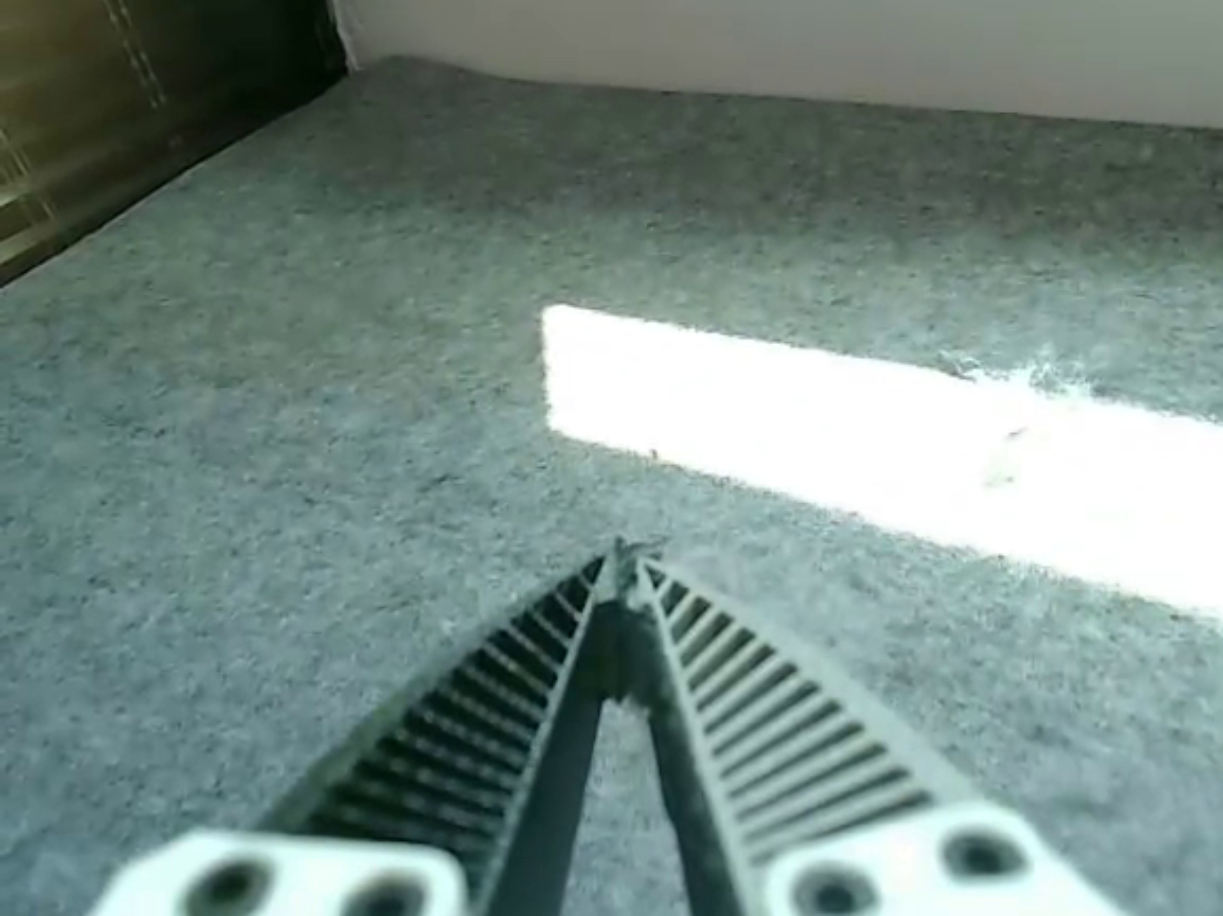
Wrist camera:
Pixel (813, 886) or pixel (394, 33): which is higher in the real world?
pixel (813, 886)

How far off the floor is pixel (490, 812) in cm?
12.0 centimetres

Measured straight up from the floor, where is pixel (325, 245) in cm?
0.0 centimetres

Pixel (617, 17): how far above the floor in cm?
3.3 centimetres

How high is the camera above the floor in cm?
19.9 centimetres

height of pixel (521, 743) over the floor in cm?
11.6 centimetres

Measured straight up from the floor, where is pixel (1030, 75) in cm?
1.5 centimetres

